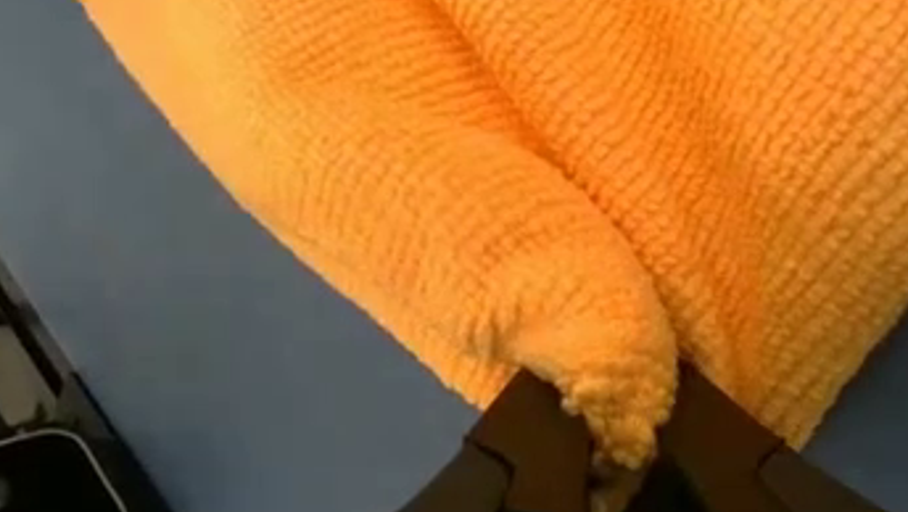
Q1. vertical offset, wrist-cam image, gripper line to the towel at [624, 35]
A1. up 4.1 cm

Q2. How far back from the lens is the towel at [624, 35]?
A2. 10.6 cm

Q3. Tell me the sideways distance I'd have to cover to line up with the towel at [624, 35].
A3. right 0.4 cm

